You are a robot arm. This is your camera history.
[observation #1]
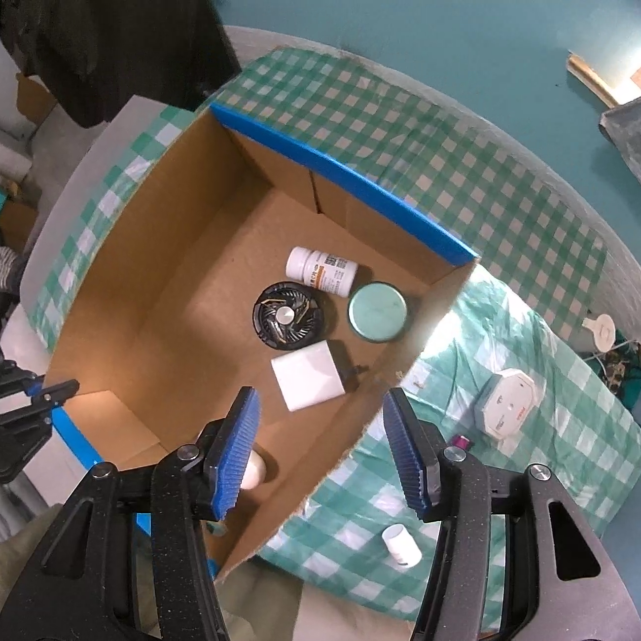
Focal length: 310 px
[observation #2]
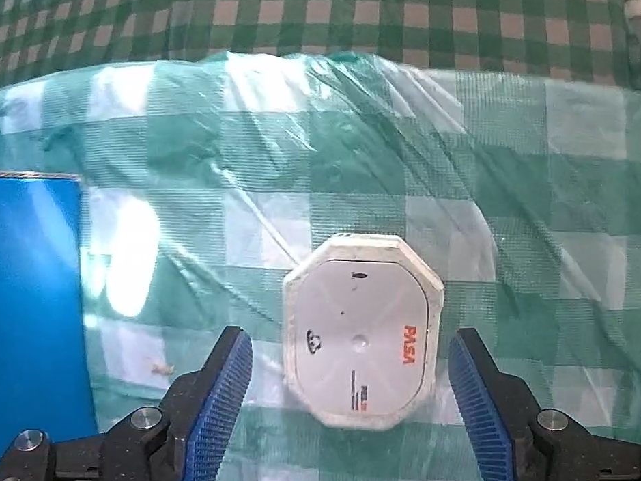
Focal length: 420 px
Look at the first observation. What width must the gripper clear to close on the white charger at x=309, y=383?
2.0 inches
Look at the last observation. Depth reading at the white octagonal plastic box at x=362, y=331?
5.2 inches
